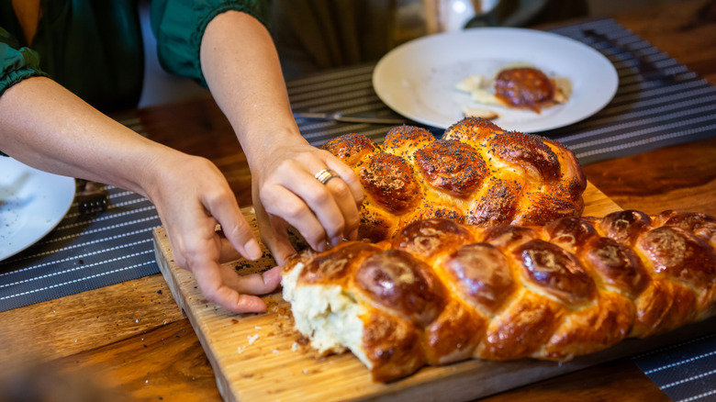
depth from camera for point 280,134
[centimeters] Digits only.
80.5
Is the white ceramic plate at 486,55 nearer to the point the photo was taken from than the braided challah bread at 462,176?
No.
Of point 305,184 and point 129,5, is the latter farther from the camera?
Yes.
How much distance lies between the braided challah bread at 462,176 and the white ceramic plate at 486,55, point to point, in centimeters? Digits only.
42.0
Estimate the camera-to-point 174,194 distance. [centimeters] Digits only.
72.1
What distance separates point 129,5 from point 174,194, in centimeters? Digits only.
43.0
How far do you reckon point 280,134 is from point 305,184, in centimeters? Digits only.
9.7
